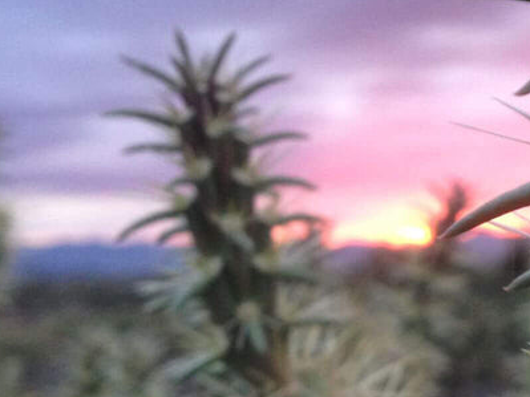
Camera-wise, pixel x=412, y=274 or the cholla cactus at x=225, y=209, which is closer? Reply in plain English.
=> The cholla cactus at x=225, y=209, I think.
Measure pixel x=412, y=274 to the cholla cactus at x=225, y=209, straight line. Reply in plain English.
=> Around 270 millimeters.
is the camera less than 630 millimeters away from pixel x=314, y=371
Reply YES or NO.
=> YES
